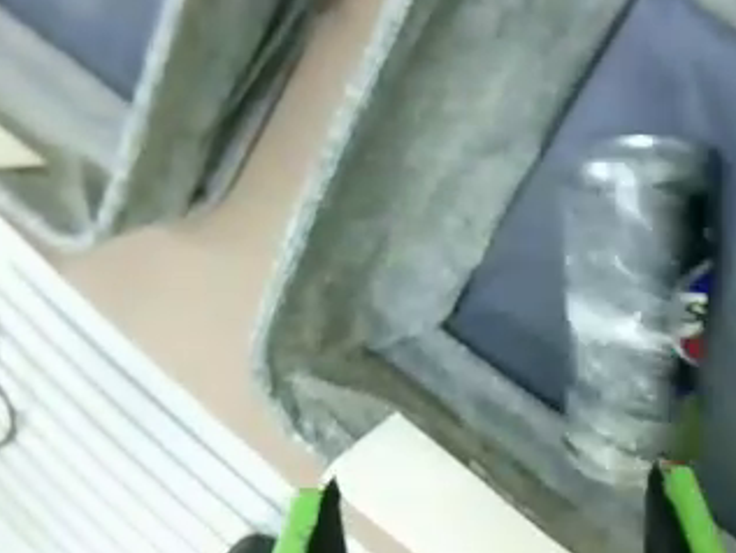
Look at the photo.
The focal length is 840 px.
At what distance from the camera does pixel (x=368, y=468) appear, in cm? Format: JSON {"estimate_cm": 30.6}
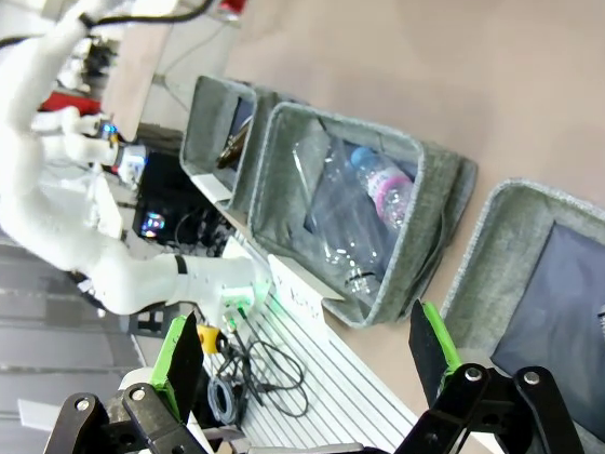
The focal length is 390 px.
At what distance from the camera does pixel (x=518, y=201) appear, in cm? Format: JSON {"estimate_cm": 33.4}
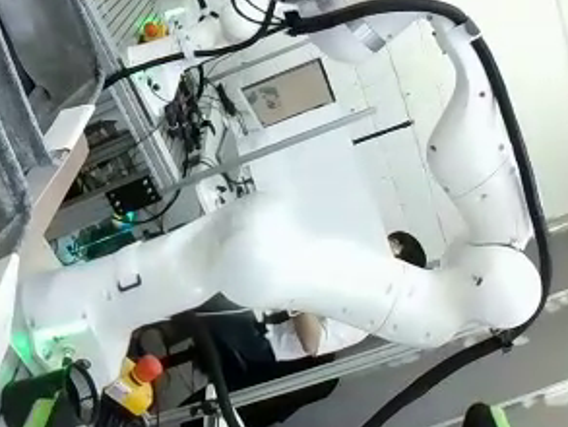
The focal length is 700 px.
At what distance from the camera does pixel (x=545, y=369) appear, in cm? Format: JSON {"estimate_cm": 372.2}
